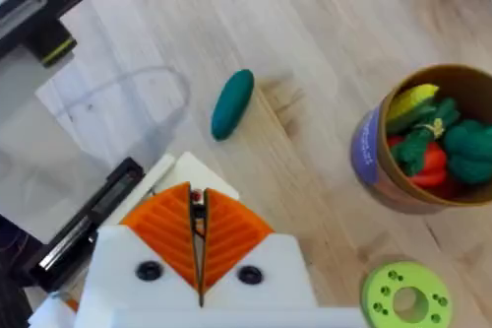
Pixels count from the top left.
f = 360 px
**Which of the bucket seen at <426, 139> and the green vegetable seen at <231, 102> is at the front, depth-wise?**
The bucket.

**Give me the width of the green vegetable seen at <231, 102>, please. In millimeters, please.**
About 33 mm.

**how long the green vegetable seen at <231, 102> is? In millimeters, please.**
About 92 mm.

